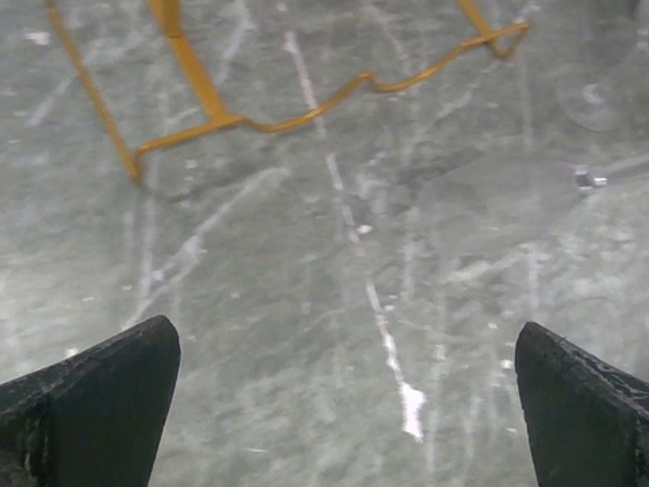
Q: I'd like to know which is nearer the camera: the surface at (641, 463) or the surface at (563, 399).
A: The surface at (641, 463).
Q: Identify the one closer to the camera: the surface at (353, 357) or the surface at (540, 410).
A: The surface at (540, 410).
Q: What distance separates the surface at (452, 364) from the camera?
A: Roughly 15.7 inches.
